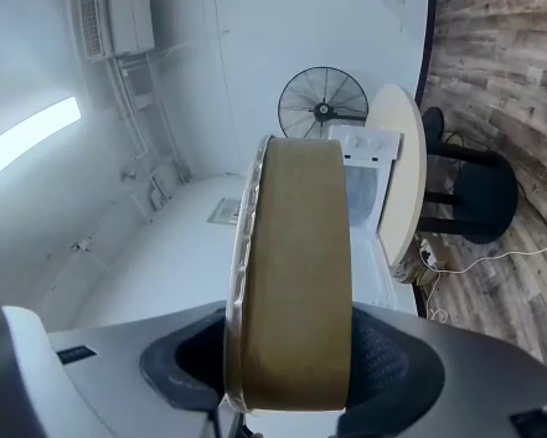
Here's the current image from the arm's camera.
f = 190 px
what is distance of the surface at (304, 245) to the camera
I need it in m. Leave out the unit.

0.098

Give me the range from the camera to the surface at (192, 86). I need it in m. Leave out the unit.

1.910

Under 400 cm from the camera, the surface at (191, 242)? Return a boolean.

true

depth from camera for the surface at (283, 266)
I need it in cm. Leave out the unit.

9.6

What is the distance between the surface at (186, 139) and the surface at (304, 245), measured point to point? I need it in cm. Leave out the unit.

288.2

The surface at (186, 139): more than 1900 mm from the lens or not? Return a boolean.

true

